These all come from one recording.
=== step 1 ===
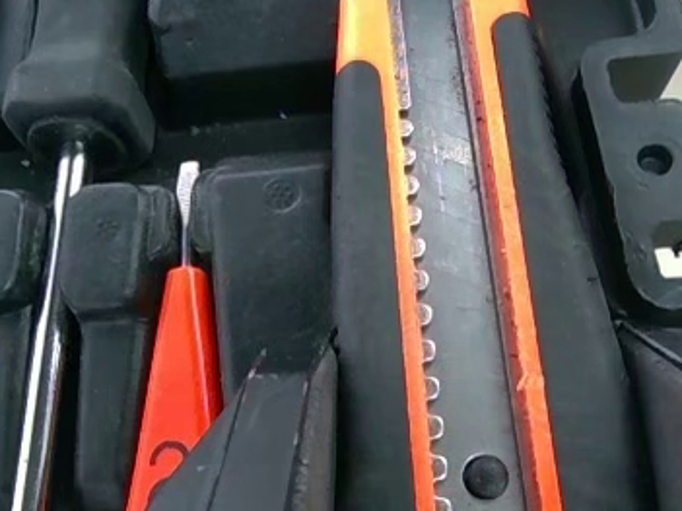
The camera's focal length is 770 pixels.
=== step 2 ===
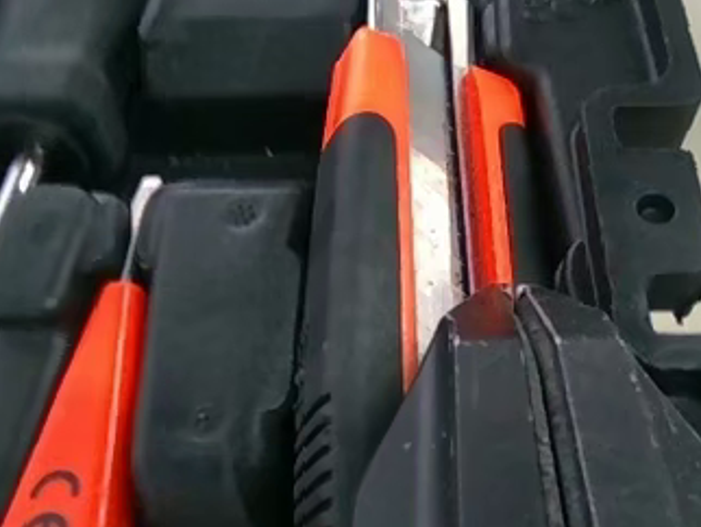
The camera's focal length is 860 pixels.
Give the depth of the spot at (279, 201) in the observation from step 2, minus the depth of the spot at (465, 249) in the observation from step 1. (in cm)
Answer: 2.4
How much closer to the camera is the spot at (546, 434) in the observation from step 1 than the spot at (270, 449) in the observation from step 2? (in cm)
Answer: 2.1
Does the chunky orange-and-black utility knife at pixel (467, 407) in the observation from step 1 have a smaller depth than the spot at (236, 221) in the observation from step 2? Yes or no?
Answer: Yes.
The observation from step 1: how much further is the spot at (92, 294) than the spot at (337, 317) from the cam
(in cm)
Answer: 2.1
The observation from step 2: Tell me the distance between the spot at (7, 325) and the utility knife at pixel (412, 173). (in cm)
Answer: 5.5
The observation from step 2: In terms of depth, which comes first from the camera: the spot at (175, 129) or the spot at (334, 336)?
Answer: spot at (334, 336)
